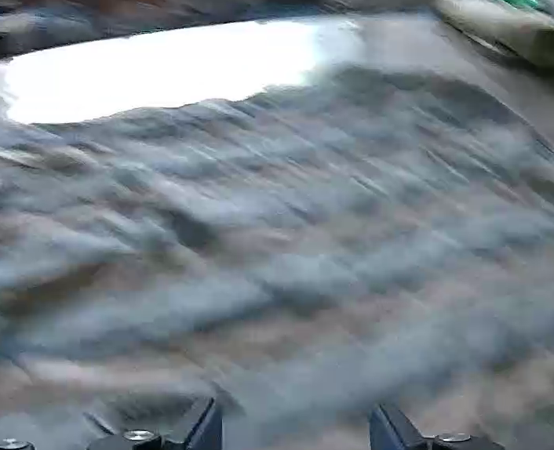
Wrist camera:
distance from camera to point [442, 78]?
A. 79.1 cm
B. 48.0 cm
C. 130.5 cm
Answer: B. 48.0 cm
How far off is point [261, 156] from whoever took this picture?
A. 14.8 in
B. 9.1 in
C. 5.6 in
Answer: A. 14.8 in
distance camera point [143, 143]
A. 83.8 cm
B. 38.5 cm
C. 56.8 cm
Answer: B. 38.5 cm
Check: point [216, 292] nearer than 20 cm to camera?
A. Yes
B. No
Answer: B. No
